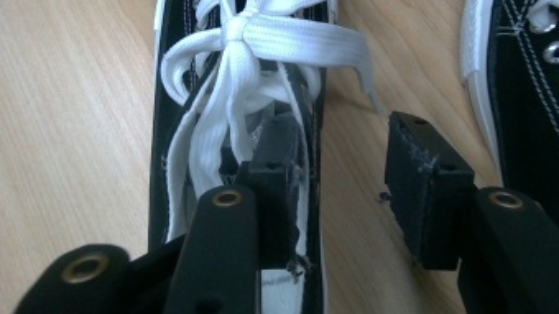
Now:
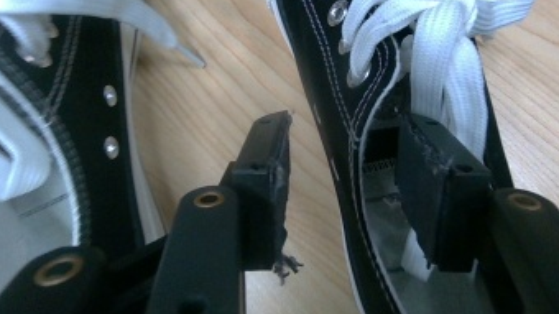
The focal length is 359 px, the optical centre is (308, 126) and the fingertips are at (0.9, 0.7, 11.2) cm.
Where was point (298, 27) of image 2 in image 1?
[522, 113]
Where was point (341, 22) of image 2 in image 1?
out of view
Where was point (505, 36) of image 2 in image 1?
out of view
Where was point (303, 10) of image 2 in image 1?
[537, 100]
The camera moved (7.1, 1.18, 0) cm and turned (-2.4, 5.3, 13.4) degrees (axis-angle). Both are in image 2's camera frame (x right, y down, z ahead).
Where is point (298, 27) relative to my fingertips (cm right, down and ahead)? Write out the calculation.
In image 1: (522, 113)
Lens distortion: small
Without the rotation = (522, 113) rotated by (2.4, -5.3, -13.4) degrees = (470, 56)
Parallax in x = 470 − 298 = 172 px
Pixels from centre = 470 − 308 = 162 px
Depth = (focal length × move right − pixels from centre × move ahead) / parallax = (359 × 7.1 − 162 × 0) / 172 = (2548.9 − 0) / 172 = 2548.9 / 172 = 14.8 cm
Right of the camera = (x − centre x) × depth / focal length = (298 − 308) × 14.8 / 359 = -0.4 cm
Down from the camera = (y − centre y) × depth / focal length = (27 − 126) × 14.8 / 359 = -4.1 cm
Offset = (right, down, depth) − fingertips = (-0.4, -4.1, 14.8) − (0.9, 0.7, 11.2) = (-1.3, -4.8, 3.6) cm
Between the fingers? no
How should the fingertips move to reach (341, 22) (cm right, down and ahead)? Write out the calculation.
In image 1: out of view, so can't triangulate
Estimated depth ≈ 12.2 cm
Right of the camera = (x − centre x) × depth / focal length = (341 − 308) × 12.2 / 359 = 1.1 cm
Down from the camera = (y − centre y) × depth / focal length = (22 − 126) × 12.2 / 359 = -3.5 cm
Offset = (right, down, depth) − fingertips = (1.1, -3.5, 12.2) − (0.9, 0.7, 11.2) = (0.2, -4.2, 1.0) cm
Between the fingers? no
